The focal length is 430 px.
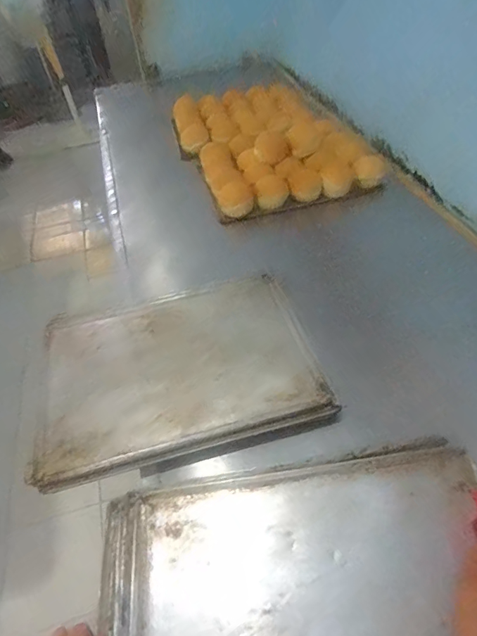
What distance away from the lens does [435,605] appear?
465mm

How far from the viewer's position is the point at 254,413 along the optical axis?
2.169ft

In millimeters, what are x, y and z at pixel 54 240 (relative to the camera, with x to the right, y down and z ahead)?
(-1155, -484, 2687)

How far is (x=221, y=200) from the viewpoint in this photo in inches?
42.89

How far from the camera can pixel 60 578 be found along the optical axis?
1.39 metres

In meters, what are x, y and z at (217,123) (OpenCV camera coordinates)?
(-0.071, -0.647, 1.424)

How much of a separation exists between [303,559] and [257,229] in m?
0.81

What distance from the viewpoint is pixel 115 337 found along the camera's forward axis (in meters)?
0.79

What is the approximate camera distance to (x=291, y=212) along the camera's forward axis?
1.13 m

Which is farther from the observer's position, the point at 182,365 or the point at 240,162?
the point at 240,162

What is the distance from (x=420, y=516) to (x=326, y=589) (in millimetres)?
147

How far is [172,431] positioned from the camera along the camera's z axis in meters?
0.65

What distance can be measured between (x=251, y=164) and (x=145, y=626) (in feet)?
3.37

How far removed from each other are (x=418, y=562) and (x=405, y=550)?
17 millimetres

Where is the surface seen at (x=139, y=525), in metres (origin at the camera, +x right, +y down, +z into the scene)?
(-0.127, 0.266, 0.550)

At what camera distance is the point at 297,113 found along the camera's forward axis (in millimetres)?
1312

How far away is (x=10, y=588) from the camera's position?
137.6cm

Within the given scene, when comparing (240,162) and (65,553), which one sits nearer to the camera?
(240,162)

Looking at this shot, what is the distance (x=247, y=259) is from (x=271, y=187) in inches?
7.74

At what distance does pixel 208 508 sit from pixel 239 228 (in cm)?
73.8

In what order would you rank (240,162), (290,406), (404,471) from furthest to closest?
1. (240,162)
2. (290,406)
3. (404,471)

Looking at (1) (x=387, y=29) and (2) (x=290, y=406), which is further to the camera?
(1) (x=387, y=29)

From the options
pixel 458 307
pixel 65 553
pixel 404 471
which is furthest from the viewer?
pixel 65 553
